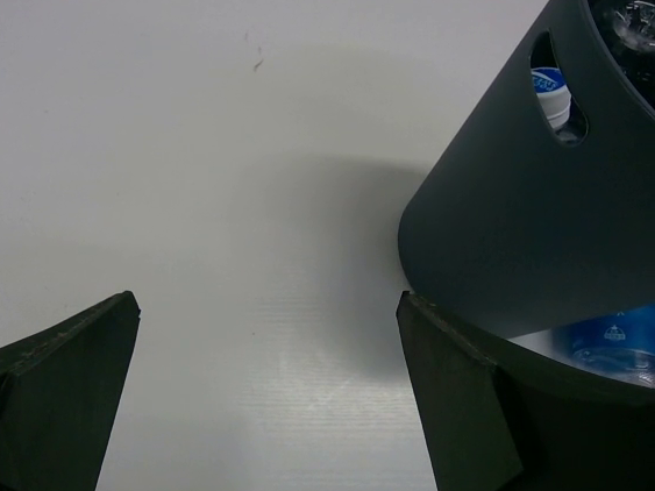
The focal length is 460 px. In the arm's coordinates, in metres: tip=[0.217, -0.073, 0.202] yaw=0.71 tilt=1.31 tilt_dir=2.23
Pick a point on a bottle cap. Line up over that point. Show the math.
Bottle cap: pixel (550, 85)
Where the gripper would land: (226, 388)
Error right in the picture ~ 0.139 m
Error up in the picture ~ 0.117 m
Picture right, in the arm's axes = (cos(yaw), sin(yaw)) = (cos(0.71), sin(0.71)) = (0.758, 0.652)
Picture up, in the arm's axes = (-sin(yaw), cos(yaw)) = (-0.652, 0.758)
Move = error right * picture right + error up * picture up = 0.139 * (0.758, 0.652) + 0.117 * (-0.652, 0.758) = (0.029, 0.179) m
Target = tip + move = (0.217, -0.073) + (0.029, 0.179) = (0.246, 0.106) m
Distance to move = sqrt(0.029**2 + 0.179**2) = 0.181 m
Lined up before moving (within 0.02 m)? 0.181 >= 0.02, so no
